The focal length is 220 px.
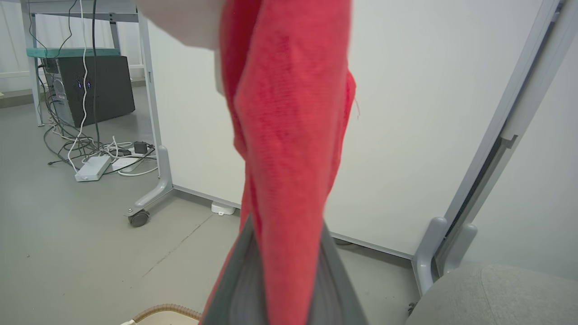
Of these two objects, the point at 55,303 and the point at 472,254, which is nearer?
the point at 55,303

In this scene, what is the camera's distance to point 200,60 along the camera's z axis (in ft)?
2.134

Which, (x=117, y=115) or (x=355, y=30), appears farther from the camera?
(x=117, y=115)

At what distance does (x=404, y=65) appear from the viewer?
1.631 feet

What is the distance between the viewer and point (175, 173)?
2.853 ft

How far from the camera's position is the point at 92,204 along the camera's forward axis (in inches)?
33.69

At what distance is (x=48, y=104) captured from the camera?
1.483m

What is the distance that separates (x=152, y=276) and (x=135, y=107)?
208.4cm

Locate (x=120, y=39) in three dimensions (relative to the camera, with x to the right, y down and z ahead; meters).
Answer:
(-1.374, -1.009, 1.759)

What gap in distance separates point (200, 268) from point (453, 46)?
2.846 feet

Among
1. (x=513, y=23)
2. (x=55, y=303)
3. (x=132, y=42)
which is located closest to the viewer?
(x=513, y=23)

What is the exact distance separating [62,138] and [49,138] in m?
0.071

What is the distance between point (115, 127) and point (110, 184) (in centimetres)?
91.5

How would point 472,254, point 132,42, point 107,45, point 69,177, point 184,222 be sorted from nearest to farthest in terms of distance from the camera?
point 472,254 → point 184,222 → point 69,177 → point 107,45 → point 132,42

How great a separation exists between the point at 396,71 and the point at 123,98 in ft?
7.173

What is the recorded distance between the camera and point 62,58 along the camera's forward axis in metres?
1.296

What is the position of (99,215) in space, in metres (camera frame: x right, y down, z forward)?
(-0.710, 0.207, 0.812)

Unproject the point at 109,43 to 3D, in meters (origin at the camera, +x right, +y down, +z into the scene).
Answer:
(-1.497, -0.998, 1.793)

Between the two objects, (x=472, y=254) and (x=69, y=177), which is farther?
(x=69, y=177)

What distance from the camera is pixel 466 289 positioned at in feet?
1.085

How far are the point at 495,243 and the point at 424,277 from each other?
0.712 feet

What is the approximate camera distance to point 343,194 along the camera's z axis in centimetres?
67.5

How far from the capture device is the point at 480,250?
611 mm
